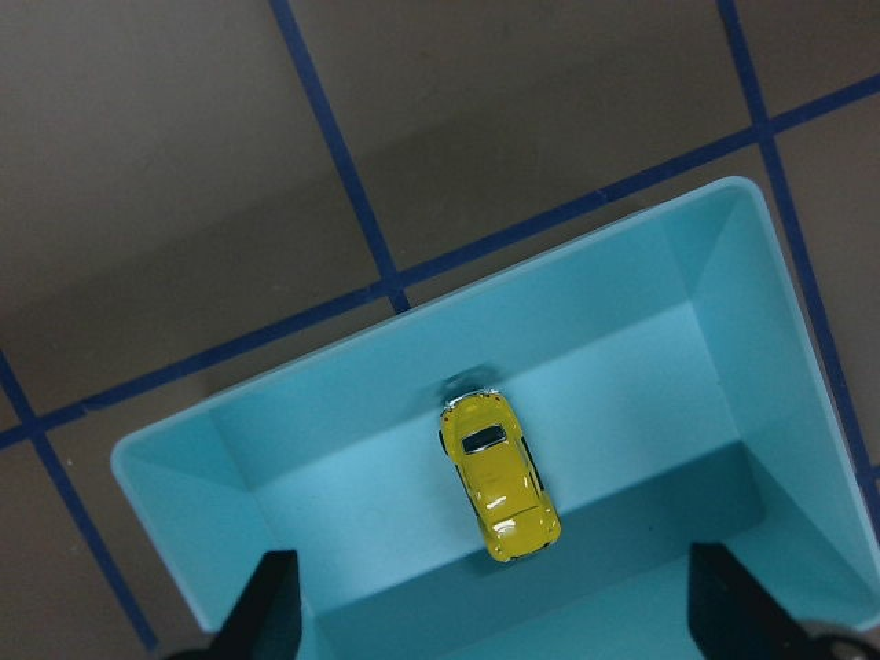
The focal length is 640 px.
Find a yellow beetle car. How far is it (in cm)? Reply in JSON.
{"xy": [481, 433], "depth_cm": 35.9}
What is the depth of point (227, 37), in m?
0.359
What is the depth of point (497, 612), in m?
0.412
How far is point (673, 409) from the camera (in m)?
0.396
